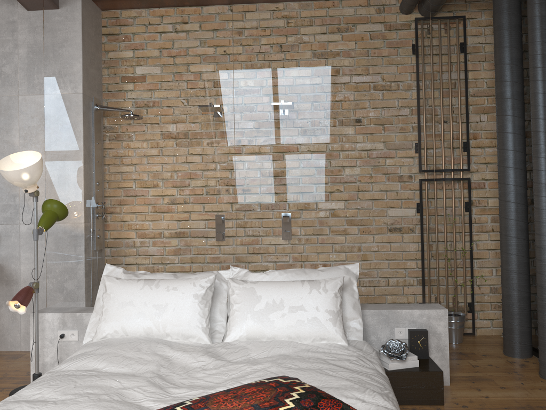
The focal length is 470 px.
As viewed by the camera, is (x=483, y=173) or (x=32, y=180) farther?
(x=483, y=173)

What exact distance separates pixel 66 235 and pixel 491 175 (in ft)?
12.0

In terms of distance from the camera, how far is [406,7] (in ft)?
11.0

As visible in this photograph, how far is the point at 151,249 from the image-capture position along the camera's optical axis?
11.2 feet

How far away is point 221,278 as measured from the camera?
317 centimetres

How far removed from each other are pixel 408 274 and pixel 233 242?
1.25 meters

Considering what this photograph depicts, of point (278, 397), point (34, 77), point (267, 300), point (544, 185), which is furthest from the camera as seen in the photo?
point (34, 77)

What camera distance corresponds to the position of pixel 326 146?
133 inches

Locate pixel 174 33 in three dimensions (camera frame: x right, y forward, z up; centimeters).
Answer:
(-72, 345, 125)

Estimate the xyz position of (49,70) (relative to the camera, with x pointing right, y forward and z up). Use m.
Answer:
(-1.65, 3.49, 0.99)

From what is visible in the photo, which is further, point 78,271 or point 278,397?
point 78,271

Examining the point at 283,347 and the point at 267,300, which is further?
the point at 267,300

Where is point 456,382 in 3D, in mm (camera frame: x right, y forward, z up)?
(1218, 3136, -1176)

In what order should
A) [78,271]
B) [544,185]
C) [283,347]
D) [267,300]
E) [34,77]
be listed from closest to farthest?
[283,347] → [267,300] → [544,185] → [78,271] → [34,77]

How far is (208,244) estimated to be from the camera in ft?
11.2

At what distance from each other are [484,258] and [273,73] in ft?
8.46

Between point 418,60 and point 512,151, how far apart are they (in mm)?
1070

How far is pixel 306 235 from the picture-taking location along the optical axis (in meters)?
3.36

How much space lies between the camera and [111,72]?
347cm

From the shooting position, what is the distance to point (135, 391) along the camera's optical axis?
6.66ft

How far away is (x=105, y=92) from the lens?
3.47 m

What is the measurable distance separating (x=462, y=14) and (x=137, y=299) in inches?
149

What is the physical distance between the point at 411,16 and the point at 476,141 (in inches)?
60.2
